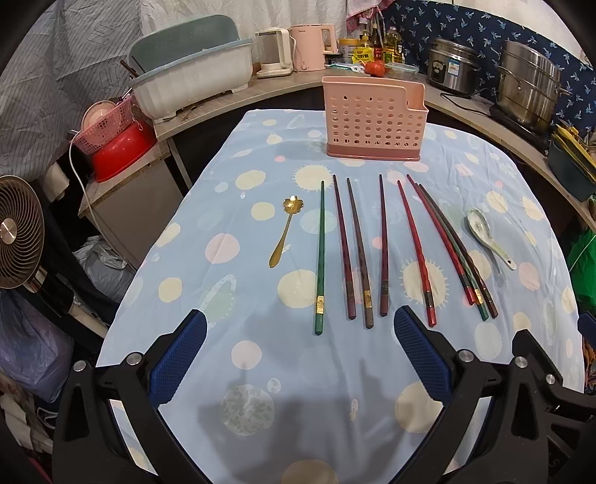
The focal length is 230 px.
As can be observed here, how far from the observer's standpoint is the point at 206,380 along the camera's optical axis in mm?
182

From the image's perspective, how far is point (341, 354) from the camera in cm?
19.5

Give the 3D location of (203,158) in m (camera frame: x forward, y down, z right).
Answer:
(0.648, -0.265, -0.299)

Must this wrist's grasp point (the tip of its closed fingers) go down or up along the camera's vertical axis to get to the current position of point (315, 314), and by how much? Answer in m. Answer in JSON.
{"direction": "down", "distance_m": 0.039}

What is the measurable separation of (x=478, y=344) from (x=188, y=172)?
0.793 m

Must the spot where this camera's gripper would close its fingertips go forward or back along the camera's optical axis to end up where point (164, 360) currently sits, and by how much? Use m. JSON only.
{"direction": "back", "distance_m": 0.066}

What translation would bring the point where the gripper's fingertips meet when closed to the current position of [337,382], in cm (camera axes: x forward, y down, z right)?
(4.7, 9.3, 3.6)

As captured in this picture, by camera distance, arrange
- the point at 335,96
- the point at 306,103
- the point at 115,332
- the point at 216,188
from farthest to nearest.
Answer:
1. the point at 306,103
2. the point at 216,188
3. the point at 335,96
4. the point at 115,332

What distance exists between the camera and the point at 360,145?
15.01 inches

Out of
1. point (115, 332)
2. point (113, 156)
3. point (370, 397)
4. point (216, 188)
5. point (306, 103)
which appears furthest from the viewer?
point (306, 103)

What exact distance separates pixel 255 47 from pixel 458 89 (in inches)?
36.23

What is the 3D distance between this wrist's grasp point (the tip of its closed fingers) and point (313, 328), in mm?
100

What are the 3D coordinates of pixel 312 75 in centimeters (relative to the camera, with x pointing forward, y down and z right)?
(71.8, -64.4, 5.3)

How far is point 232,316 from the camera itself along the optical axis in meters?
0.227

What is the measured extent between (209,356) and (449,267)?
0.962 ft

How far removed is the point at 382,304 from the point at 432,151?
0.366 metres

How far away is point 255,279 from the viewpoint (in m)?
0.256

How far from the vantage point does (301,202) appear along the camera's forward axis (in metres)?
0.329

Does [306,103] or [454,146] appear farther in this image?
[306,103]

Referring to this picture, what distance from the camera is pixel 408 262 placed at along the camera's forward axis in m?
0.252

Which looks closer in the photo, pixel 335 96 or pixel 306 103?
pixel 335 96

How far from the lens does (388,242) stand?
0.272 metres

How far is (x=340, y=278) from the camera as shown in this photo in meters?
0.249

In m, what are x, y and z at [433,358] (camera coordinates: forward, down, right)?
(0.067, 0.044, 0.050)

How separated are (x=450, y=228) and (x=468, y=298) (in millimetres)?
107

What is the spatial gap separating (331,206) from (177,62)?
60.1 cm

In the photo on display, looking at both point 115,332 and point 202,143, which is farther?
point 202,143
